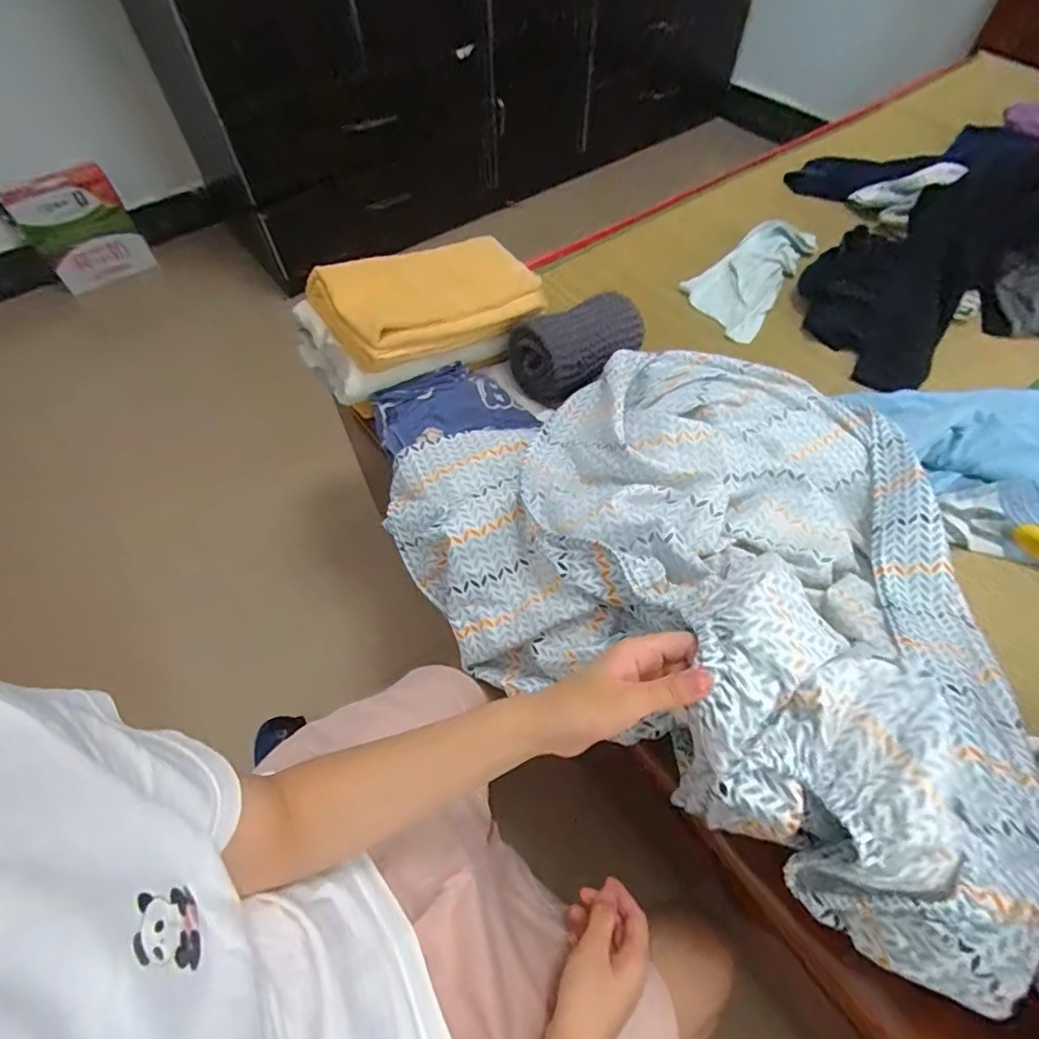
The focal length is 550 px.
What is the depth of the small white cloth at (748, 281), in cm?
102.9
